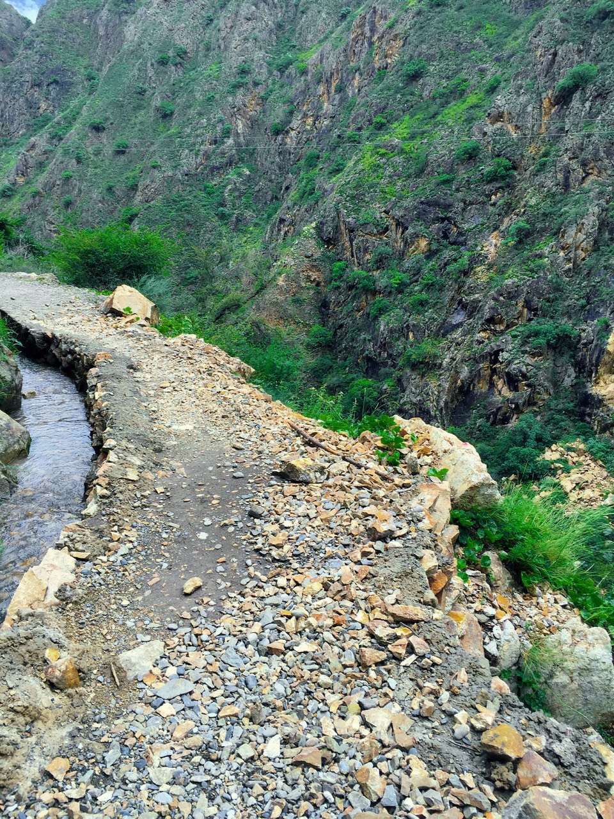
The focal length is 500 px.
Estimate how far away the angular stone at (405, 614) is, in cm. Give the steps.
Edge pixels: (387, 612), (429, 615)
True size ≈ 25.0 cm
Apparent size = √((429 - 387)² + (615 - 612)²) = 42 px
Depth = focal length × true size / apparent size = 500 × 25.0 / 42 = 297.6 cm
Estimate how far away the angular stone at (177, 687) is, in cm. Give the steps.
Edge pixels: (156, 694), (192, 682)
True size ≈ 19.4 cm
Apparent size = √((192 - 156)² + (694 - 682)²) = 38 px
Depth = focal length × true size / apparent size = 500 × 19.4 / 38 = 255.3 cm
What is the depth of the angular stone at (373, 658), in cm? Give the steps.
Edge pixels: (357, 657), (386, 657)
True size ≈ 15.7 cm
Apparent size = 386 - 357 = 29 px
Depth = focal length × true size / apparent size = 500 × 15.7 / 29 = 270.7 cm
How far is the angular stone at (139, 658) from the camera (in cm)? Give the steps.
Edge pixels: (116, 666), (164, 644)
True size ≈ 28.4 cm
Apparent size = √((164 - 116)² + (666 - 644)²) = 53 px
Depth = focal length × true size / apparent size = 500 × 28.4 / 53 = 267.9 cm
